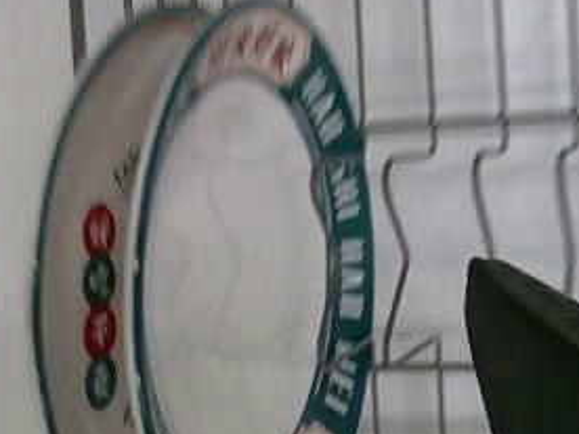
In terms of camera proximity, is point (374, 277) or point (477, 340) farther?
point (374, 277)

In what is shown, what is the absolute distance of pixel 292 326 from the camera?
40.1 cm

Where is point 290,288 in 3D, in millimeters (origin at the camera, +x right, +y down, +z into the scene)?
(0, 34, 399)

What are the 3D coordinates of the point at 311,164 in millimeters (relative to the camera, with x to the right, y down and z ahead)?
(9, -24, 371)

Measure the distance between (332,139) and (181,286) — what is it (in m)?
0.108

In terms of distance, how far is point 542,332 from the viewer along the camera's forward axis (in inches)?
4.47

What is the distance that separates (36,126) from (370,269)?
18.6 centimetres

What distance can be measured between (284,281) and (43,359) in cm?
18.4

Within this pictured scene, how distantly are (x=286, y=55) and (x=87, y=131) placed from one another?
107 mm

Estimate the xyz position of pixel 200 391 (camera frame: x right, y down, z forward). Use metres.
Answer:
(-0.045, 0.086, 0.409)

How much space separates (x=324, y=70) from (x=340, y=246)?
82mm

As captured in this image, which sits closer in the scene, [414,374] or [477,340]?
[477,340]

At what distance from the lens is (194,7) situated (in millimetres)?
258

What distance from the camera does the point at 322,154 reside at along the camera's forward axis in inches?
14.36

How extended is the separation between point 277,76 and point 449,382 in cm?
17.0

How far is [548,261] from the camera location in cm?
38.2

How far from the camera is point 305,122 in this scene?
0.357 metres

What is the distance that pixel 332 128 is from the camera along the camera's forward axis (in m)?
0.364

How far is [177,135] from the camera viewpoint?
9.69 inches

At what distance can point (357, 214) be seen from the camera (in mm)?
379
